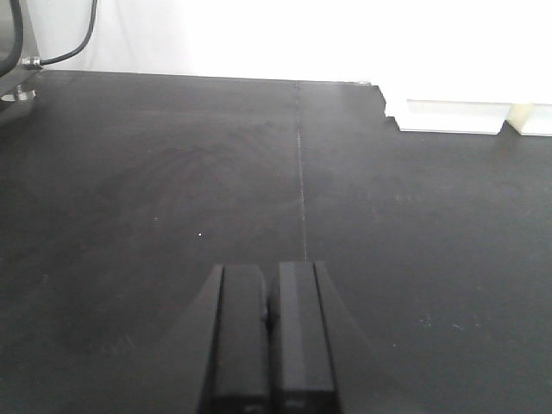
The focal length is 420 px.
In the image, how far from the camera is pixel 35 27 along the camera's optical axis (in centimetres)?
72.2

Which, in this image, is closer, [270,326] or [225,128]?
[270,326]

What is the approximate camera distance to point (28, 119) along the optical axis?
57.6 centimetres

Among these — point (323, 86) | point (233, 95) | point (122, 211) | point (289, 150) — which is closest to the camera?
point (122, 211)

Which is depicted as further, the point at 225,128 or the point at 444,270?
the point at 225,128

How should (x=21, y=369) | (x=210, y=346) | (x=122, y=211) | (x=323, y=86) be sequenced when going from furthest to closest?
1. (x=323, y=86)
2. (x=122, y=211)
3. (x=21, y=369)
4. (x=210, y=346)

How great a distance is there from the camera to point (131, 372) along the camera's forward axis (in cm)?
7.0

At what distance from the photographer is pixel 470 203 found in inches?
17.06

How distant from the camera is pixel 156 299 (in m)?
0.312

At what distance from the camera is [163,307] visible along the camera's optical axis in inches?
12.02

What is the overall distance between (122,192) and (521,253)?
1.230 feet

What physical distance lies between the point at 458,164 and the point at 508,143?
0.338 feet

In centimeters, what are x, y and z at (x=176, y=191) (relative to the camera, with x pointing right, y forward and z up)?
(-9.3, 43.2, -0.4)

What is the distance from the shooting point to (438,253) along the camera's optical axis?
367 millimetres

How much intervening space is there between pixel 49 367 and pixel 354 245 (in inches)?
9.57

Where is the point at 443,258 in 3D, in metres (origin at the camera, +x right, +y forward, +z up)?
(0.148, 0.361, -0.060)

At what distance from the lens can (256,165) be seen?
0.484 metres

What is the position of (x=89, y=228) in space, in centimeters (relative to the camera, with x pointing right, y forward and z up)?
(-15.9, 37.9, -3.7)

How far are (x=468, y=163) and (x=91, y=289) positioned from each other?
16.68 inches

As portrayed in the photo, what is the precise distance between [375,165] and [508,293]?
204mm

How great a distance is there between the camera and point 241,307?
9.5 cm

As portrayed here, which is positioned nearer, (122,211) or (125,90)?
(122,211)

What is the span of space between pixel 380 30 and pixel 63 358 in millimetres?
654
